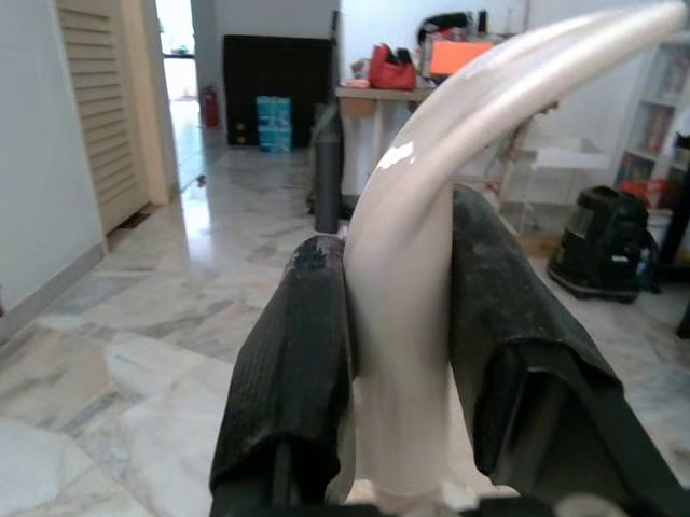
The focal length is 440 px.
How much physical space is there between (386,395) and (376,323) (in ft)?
0.06

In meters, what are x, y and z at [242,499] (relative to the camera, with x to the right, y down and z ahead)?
(-0.020, 0.047, 0.083)

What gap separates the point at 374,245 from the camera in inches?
2.71

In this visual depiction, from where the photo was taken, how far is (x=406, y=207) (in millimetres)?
66

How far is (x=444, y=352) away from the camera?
79 millimetres

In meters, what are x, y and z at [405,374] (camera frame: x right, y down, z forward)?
(0.011, 0.023, 0.081)

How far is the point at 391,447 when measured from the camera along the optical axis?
0.292 feet

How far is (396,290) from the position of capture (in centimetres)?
7.1

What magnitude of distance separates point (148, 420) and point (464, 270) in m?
1.10

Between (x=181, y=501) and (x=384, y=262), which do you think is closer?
(x=384, y=262)

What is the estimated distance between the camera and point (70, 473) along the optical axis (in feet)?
2.85

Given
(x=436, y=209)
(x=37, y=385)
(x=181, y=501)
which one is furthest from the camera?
(x=37, y=385)

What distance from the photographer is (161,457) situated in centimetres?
90.9

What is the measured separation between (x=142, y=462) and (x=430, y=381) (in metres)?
1.01

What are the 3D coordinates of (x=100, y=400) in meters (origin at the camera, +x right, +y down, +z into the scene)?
(-0.585, 0.356, 1.038)

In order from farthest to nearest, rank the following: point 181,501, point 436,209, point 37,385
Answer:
point 37,385 > point 181,501 > point 436,209

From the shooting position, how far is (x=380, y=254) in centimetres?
6.9

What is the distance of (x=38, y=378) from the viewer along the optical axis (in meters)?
1.10

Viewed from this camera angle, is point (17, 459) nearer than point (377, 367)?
No
